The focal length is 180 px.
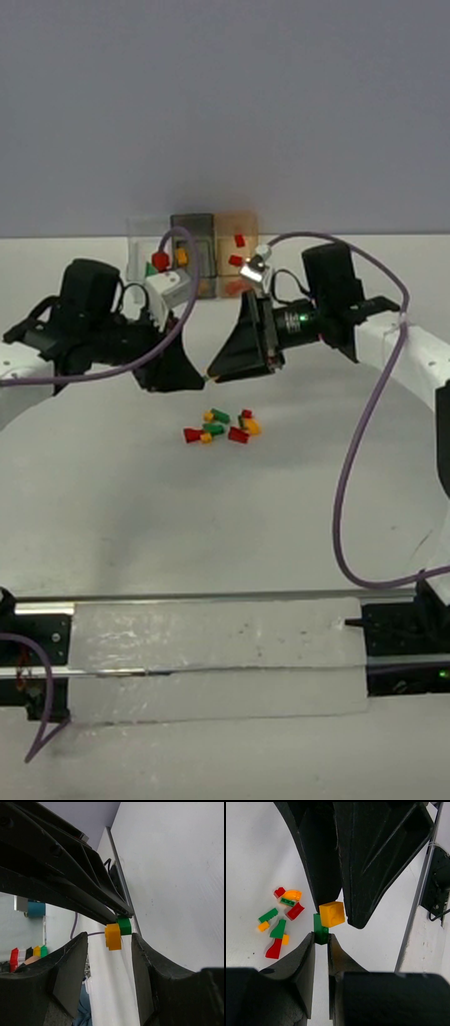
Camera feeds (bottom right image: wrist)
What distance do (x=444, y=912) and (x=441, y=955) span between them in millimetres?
112

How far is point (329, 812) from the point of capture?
0.446ft

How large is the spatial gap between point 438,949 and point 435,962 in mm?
36

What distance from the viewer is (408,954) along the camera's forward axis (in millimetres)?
421

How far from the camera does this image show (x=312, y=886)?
0.457 feet

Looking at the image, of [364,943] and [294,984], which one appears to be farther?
[364,943]

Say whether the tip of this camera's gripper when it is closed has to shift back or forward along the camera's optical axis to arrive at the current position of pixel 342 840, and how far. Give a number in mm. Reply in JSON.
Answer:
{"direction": "back", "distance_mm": 50}

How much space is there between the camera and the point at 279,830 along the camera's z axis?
331 millimetres

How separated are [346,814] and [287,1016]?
92 mm

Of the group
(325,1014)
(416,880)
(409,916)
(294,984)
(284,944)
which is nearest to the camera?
(294,984)

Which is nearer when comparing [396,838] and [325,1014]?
[396,838]

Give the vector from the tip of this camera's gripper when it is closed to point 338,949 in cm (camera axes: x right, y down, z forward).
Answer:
(1.4, 0.2, -4.3)

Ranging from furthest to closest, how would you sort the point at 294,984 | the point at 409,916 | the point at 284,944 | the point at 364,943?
the point at 409,916 > the point at 364,943 > the point at 284,944 > the point at 294,984

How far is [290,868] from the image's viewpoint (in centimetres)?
32.9

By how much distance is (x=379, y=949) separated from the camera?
15.43 inches

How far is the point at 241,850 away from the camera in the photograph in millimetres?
295

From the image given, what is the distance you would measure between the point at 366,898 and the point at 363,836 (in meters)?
0.036

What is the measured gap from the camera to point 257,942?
11.20 inches

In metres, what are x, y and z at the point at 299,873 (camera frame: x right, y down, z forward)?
(-0.071, -0.076, 0.336)

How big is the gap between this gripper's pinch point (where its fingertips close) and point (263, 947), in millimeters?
179

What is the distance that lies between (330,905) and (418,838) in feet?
0.234

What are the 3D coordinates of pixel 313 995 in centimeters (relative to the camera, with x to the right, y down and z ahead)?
(-4.3, 14.1, 31.2)

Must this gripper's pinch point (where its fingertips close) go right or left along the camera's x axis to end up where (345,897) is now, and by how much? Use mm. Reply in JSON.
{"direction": "right", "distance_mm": 18}

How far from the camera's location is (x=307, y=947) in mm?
108

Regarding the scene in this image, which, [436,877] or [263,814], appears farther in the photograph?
[436,877]

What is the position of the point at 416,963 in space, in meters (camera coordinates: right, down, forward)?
(0.181, 0.115, 0.428)
